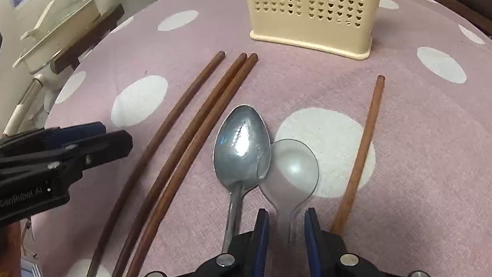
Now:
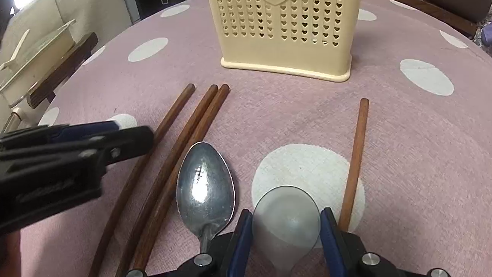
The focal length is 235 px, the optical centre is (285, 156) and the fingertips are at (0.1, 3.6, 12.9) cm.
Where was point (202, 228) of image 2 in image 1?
[233, 185]
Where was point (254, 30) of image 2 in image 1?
[284, 7]
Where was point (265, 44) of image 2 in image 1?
[293, 21]
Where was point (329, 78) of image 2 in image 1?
[350, 55]
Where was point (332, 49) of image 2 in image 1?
[354, 30]
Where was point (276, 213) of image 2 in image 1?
[285, 159]
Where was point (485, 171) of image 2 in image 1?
[489, 154]
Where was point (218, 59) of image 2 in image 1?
[248, 32]
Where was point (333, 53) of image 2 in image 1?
[355, 34]
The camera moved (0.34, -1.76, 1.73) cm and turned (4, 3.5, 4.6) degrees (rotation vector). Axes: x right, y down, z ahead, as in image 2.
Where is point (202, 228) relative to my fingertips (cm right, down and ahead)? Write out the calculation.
In image 1: (233, 185)
Lens distortion: too large to triangulate
Depth by eye: about 12.3 cm
Right of the camera: about -4.7 cm
Down from the camera: about 4.1 cm
Offset = (right, down, depth) - fingertips = (-4.7, 4.1, 12.3) - (0.1, 3.6, 12.9) = (-4.8, 0.5, -0.6) cm
Between the fingers? maybe
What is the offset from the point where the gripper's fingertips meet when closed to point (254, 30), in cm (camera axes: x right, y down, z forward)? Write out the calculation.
In image 1: (284, 7)
Lens distortion: too large to triangulate
Depth by eye: about 18.9 cm
Right of the camera: about -2.8 cm
Down from the camera: about -11.4 cm
Offset = (right, down, depth) - fingertips = (-2.8, -11.4, 18.9) - (0.1, 3.6, 12.9) = (-2.9, -15.0, 6.0) cm
Between the fingers? no
